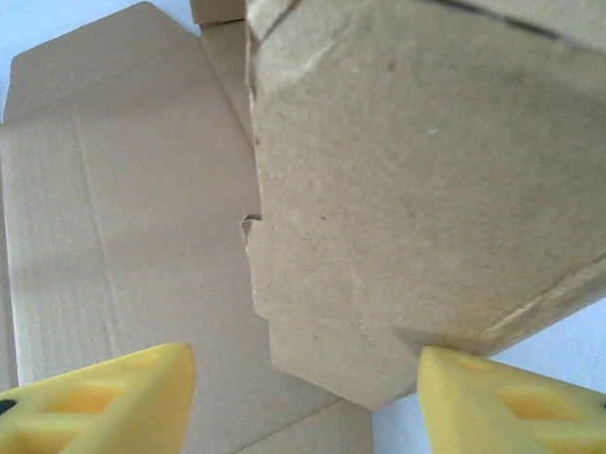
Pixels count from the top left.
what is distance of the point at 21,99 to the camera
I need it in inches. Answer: 11.1
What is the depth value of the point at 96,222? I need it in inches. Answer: 9.4
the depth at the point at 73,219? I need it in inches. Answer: 9.5
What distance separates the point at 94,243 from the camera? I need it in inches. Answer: 9.2
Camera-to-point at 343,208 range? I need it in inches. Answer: 2.8
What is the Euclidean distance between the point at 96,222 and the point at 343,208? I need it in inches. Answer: 8.6
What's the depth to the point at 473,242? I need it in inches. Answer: 2.6
